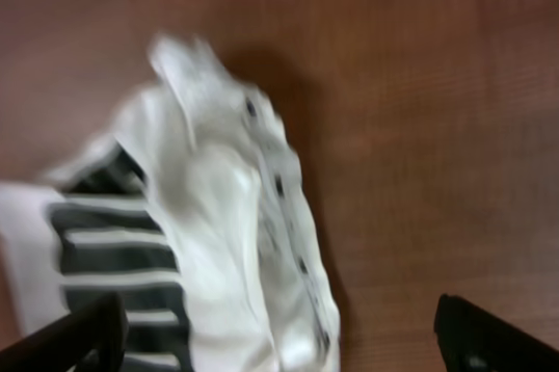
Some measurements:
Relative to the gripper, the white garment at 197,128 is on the left.
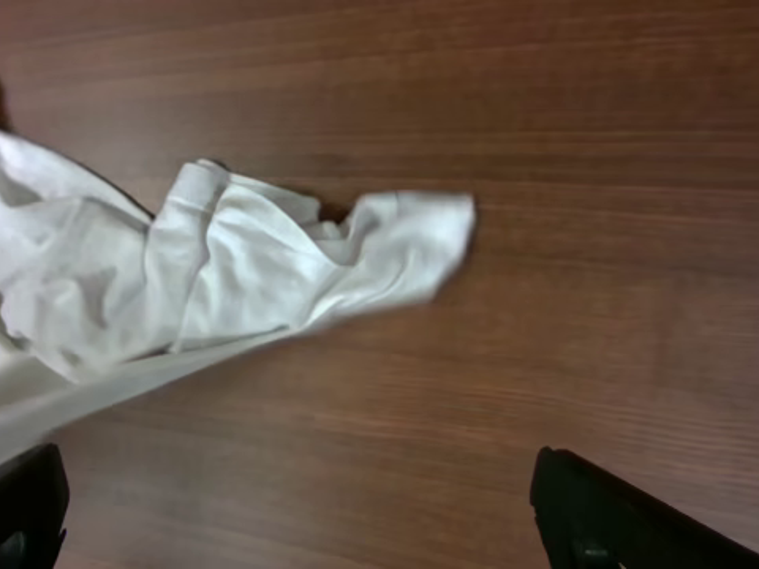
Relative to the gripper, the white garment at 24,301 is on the left.
